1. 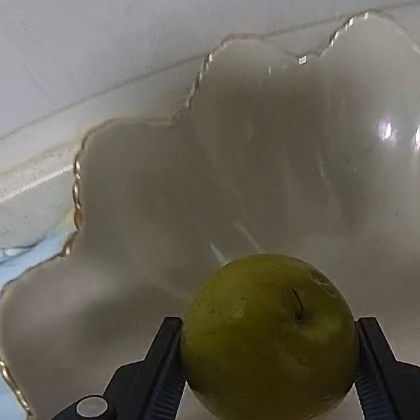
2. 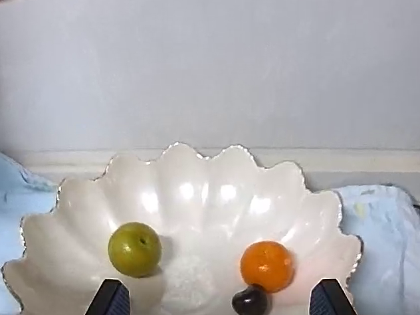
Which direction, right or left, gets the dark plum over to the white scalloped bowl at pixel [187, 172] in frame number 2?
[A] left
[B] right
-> [A]
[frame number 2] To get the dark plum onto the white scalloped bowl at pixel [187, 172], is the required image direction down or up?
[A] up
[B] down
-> [A]
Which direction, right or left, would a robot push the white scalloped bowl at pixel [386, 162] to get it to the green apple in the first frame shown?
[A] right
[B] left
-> [B]
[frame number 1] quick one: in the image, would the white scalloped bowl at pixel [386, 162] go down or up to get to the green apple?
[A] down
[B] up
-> [A]
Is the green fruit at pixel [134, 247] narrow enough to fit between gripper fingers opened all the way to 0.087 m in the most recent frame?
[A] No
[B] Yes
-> [B]
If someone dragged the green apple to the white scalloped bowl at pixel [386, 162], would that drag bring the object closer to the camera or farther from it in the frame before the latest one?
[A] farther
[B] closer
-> [A]
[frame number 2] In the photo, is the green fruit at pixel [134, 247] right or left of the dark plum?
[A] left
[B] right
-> [A]
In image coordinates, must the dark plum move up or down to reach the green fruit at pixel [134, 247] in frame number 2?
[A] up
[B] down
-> [A]
